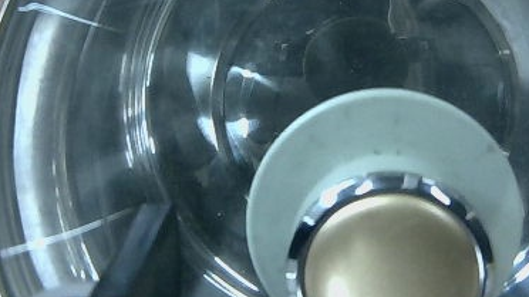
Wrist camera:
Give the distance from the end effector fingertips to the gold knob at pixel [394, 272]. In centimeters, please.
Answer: I'd put it at 2.2 cm.
